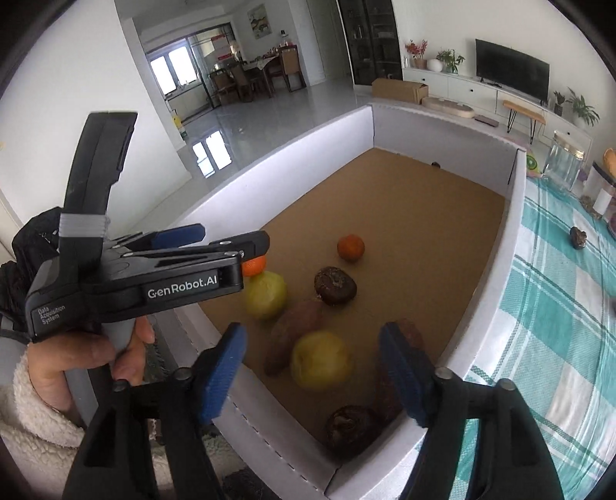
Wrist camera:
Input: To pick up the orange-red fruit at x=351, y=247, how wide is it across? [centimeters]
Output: around 3.1 cm
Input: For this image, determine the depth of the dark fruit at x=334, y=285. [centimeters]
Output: around 23.1 cm
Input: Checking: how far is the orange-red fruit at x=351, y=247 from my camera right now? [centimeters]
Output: around 25.5 cm
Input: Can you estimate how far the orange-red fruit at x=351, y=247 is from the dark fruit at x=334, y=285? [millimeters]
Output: around 51 mm
